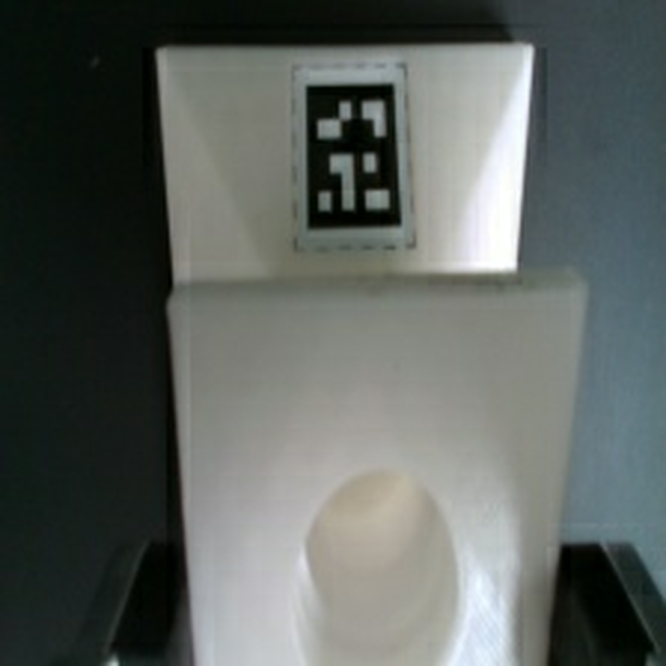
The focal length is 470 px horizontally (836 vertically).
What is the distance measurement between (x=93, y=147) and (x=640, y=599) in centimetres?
12.7

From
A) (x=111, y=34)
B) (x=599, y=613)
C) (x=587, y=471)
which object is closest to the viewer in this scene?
(x=599, y=613)

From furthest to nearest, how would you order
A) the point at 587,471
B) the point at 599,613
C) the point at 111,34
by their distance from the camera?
the point at 587,471
the point at 111,34
the point at 599,613

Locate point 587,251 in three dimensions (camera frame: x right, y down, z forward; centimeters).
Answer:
(7.0, -1.2, 13.2)

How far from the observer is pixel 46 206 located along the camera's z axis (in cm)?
12.1

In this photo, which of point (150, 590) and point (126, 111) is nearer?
point (150, 590)

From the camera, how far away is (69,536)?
140 millimetres

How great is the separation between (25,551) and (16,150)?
6.8cm

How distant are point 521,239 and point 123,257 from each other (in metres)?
0.108

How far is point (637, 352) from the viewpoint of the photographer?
140mm

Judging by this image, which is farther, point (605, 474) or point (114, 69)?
point (605, 474)

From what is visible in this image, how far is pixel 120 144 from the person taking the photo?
0.119m

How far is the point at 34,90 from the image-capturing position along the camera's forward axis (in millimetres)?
115

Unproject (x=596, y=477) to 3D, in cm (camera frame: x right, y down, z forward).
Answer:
(8.1, 2.6, 14.8)

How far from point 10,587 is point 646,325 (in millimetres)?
196

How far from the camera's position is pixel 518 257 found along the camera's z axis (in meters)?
0.131

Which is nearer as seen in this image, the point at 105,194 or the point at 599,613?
the point at 599,613

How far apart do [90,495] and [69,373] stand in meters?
0.022

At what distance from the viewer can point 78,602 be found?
0.476 feet

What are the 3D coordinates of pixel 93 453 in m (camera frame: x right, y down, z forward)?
(-0.070, 0.020, 0.135)

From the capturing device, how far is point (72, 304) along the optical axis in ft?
0.414

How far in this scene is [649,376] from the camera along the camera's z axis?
14.2 cm
